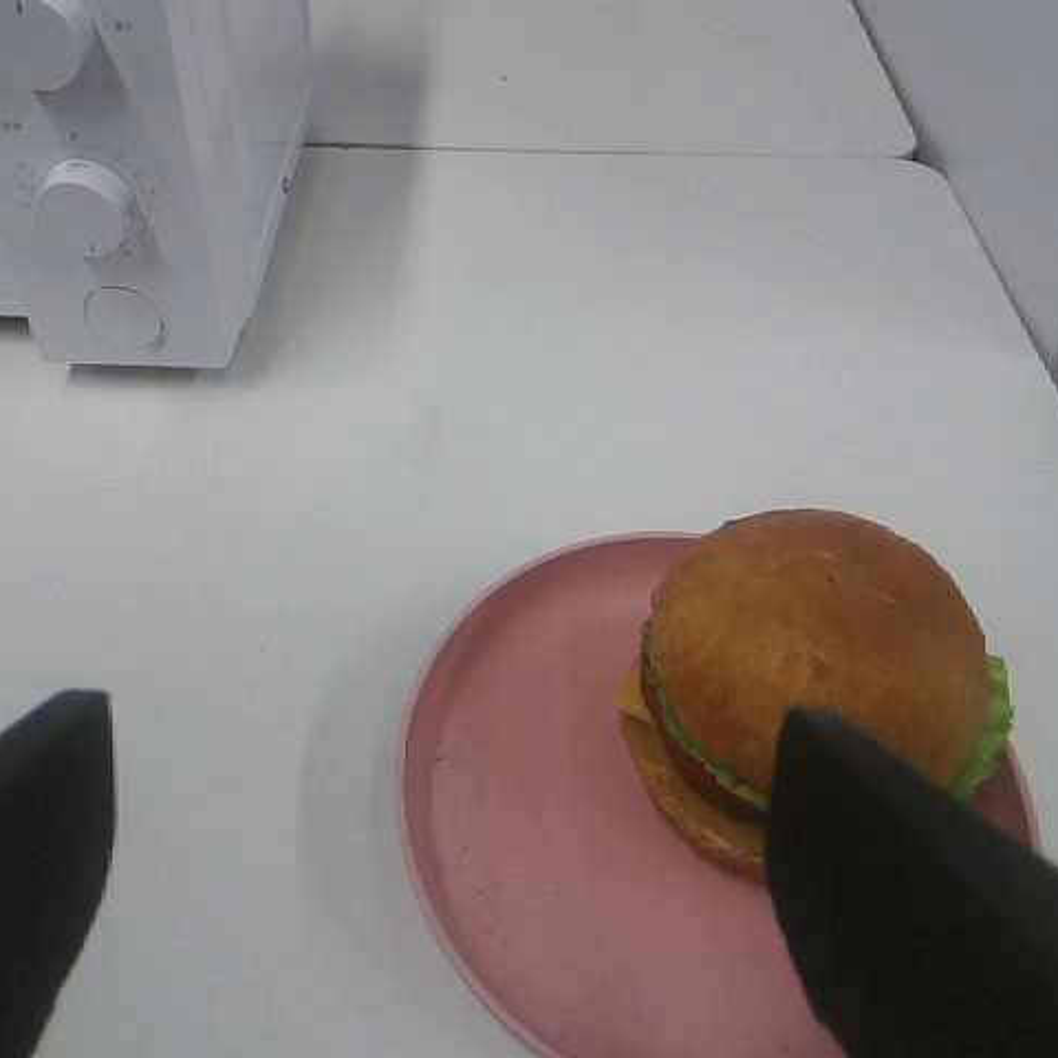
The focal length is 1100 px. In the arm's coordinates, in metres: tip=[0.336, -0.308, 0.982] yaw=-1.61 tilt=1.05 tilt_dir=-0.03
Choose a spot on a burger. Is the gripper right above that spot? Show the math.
Burger: at (790, 607)
Going straight down, the gripper lands: below the picture
Gap right in the picture ≈ 0.100 m
Gap up in the picture ≈ 0.123 m
Picture right, in the arm's axes = (cos(yaw), sin(yaw)) = (cos(-1.61), sin(-1.61)) = (-0.039, -0.999)
Picture up, in the arm's axes = (-sin(yaw), cos(yaw)) = (0.999, -0.039)
Move = gap right × picture right + gap up × picture up = 0.100 × (-0.039, -0.999) + 0.123 × (0.999, -0.039) = (0.119, -0.105) m
New position = tip + move = (0.336, -0.308) + (0.119, -0.105) = (0.455, -0.413) m
Length of the move = √(0.119² + (-0.105)²) = 0.159 m
Lined up (within 0.02 m)? 0.159 ≥ 0.02, so no
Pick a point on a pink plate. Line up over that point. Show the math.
Pink plate: at (598, 935)
Going straight down, the gripper lands: below the picture
Gap right in the picture ≈ 0.049 m
Gap up in the picture ≈ 0.058 m
Picture right, in the arm's axes = (cos(yaw), sin(yaw)) = (cos(-1.61), sin(-1.61)) = (-0.039, -0.999)
Picture up, in the arm's axes = (-sin(yaw), cos(yaw)) = (0.999, -0.039)
Move = gap right × picture right + gap up × picture up = 0.049 × (-0.039, -0.999) + 0.058 × (0.999, -0.039) = (0.056, -0.051) m
New position = tip + move = (0.336, -0.308) + (0.056, -0.051) = (0.392, -0.359) m
Length of the move = √(0.056² + (-0.051)²) = 0.076 m
Lined up already (within 0.02 m)? 0.076 ≥ 0.02, so no
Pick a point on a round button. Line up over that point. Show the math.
Round button: at (124, 318)
Going straight down, the gripper lands: below the picture
Gap right in the picture ≈ -0.146 m
Gap up in the picture ≈ 0.333 m
Picture right, in the arm's axes = (cos(yaw), sin(yaw)) = (cos(-1.61), sin(-1.61)) = (-0.039, -0.999)
Picture up, in the arm's axes = (-sin(yaw), cos(yaw)) = (0.999, -0.039)
Move = gap right × picture right + gap up × picture up = -0.146 × (-0.039, -0.999) + 0.333 × (0.999, -0.039) = (0.338, 0.133) m
New position = tip + move = (0.336, -0.308) + (0.338, 0.133) = (0.674, -0.175) m
Length of the move = √(0.338² + 0.133²) = 0.363 m
Lined up already (within 0.02 m)? 0.363 ≥ 0.02, so no
